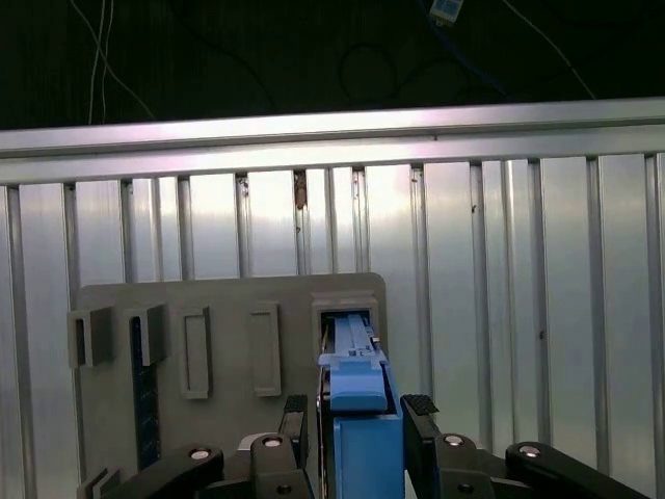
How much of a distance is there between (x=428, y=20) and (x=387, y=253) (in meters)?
1.039

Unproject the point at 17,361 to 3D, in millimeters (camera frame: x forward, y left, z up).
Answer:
(284, 218, -75)

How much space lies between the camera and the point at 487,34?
1.085 meters

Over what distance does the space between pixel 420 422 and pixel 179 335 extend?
18.8 cm

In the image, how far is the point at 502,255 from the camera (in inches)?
11.01

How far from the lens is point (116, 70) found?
110.6 cm

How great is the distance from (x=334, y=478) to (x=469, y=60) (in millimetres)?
1184

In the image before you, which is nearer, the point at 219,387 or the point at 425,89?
the point at 219,387

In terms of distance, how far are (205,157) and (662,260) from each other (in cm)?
31.9

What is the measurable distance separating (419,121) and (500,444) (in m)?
0.227

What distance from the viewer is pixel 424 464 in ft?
0.364

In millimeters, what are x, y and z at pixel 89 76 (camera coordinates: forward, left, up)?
(1109, 653, 483)

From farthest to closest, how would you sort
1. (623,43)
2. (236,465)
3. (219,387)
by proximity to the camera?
(623,43) → (219,387) → (236,465)

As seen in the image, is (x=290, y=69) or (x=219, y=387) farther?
(x=290, y=69)

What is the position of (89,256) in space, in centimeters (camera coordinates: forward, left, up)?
(28.3, 16.6, -0.2)

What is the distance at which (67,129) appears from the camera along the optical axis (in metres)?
0.280

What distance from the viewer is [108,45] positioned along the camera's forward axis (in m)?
1.106

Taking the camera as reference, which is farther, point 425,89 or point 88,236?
point 425,89

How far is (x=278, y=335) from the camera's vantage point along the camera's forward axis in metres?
0.265

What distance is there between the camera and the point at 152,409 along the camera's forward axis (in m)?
0.267

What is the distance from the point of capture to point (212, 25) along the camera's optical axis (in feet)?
3.588

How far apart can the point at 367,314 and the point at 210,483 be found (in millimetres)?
156

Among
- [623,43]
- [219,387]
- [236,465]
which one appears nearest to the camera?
[236,465]
